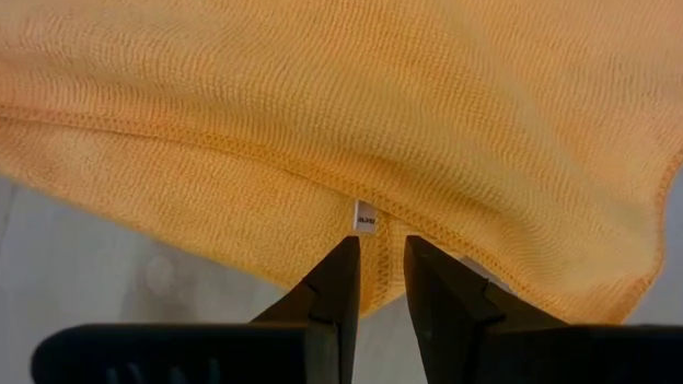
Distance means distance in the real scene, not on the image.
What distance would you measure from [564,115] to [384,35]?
73 mm

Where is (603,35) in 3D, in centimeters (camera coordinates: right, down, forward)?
(9.8, -5.9, 13.1)

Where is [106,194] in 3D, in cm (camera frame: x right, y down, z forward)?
(-8.2, 0.1, 12.3)

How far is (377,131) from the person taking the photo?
0.376 feet

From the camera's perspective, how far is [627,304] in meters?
0.13

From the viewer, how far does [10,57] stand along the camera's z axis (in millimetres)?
118

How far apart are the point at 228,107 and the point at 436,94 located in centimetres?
7.0

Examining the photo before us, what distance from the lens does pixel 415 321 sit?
9.2 centimetres

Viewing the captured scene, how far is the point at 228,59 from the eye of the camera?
0.12 metres

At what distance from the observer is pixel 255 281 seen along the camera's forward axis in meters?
0.13

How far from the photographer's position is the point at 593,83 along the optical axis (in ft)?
0.43

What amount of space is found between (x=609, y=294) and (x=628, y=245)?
0.02m

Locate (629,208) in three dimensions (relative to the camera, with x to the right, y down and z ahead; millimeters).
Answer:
(108, 6, 130)

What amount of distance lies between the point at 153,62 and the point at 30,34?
0.04m

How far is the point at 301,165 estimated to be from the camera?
0.12 metres

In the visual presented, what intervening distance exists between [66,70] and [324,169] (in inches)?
3.64

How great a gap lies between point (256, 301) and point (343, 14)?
0.11 meters

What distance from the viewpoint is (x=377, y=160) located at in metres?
0.12
